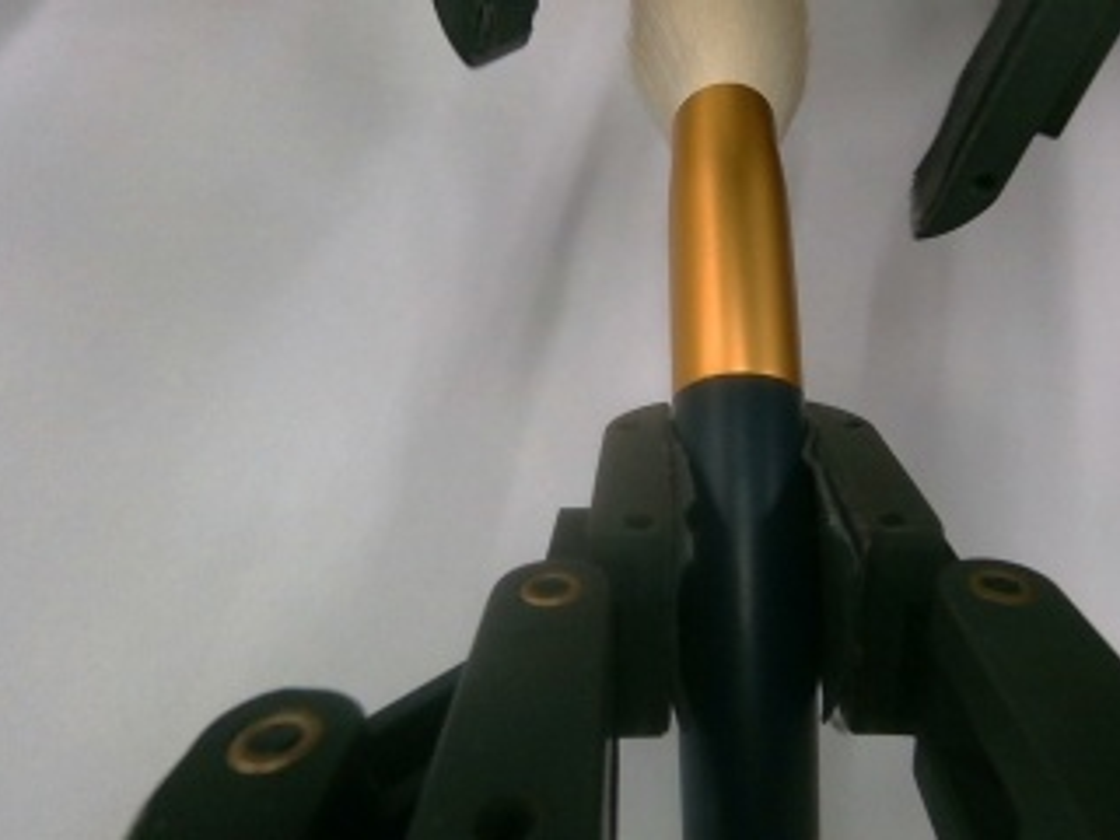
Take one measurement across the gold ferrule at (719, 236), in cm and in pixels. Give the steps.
Physical size ≈ 1.4 cm
Opposite edges: (673, 238), (788, 235)
Size in pixels = √((788 − 673)² + (238 − 235)²) = 115 px
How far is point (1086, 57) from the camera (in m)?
0.105
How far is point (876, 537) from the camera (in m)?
0.068
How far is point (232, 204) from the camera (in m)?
0.165
